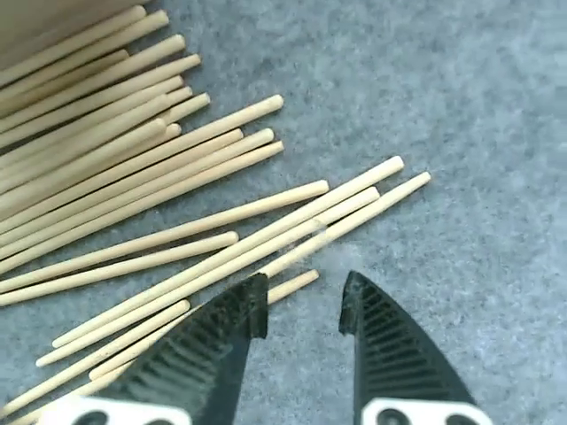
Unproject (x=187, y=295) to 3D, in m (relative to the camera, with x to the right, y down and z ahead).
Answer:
(-0.050, 0.039, 0.187)

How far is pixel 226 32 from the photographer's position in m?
0.17

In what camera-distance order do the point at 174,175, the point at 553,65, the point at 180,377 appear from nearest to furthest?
the point at 180,377, the point at 553,65, the point at 174,175

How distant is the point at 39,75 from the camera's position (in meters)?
0.18

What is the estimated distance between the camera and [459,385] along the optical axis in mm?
82

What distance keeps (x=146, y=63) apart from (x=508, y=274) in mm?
175

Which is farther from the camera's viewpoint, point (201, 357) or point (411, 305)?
point (411, 305)

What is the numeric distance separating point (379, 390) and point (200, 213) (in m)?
0.12

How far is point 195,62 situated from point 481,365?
0.17 m

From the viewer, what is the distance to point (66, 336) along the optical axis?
203mm

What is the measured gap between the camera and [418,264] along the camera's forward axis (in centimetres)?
16.8

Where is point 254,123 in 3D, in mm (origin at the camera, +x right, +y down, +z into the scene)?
(-17, -38, 172)

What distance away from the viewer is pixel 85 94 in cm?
17.9

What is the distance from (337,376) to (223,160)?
0.11 metres

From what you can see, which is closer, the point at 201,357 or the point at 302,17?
the point at 201,357

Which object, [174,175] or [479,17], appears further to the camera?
[174,175]

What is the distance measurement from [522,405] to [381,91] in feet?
0.47

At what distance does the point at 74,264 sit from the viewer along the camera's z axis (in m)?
0.19

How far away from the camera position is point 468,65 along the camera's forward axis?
0.15m

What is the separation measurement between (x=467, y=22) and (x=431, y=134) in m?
0.04

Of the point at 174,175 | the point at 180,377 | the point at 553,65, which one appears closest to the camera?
the point at 180,377

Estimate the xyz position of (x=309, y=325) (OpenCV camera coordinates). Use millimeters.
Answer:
(7, 51, 181)

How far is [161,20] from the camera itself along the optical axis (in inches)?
6.61
